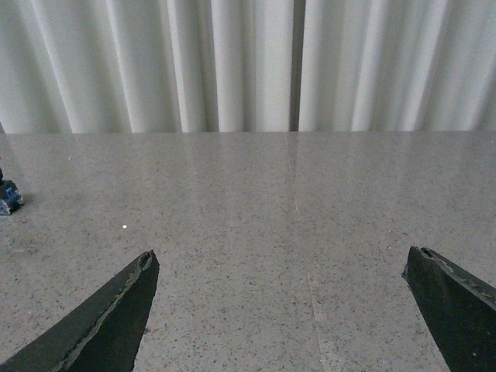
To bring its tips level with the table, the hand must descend 16.0 centimetres.
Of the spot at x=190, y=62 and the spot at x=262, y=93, the spot at x=190, y=62 is higher.
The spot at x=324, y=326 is 0.0 centimetres above the table.
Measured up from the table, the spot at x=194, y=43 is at 17.5 centimetres.
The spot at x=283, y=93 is 7.6 centimetres above the table.
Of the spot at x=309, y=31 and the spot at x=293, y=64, the spot at x=293, y=64 is lower.
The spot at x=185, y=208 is 0.0 centimetres above the table.
